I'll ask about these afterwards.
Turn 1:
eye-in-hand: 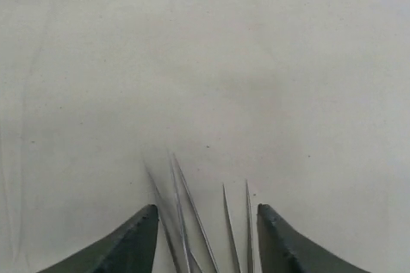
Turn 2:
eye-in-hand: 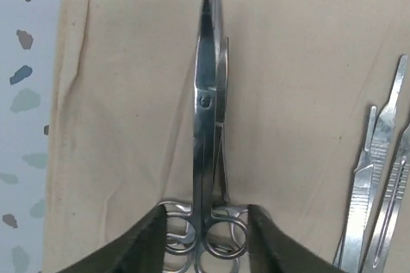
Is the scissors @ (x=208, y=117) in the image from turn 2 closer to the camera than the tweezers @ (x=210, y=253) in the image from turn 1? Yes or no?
yes

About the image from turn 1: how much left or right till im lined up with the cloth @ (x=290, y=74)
5.1 cm right

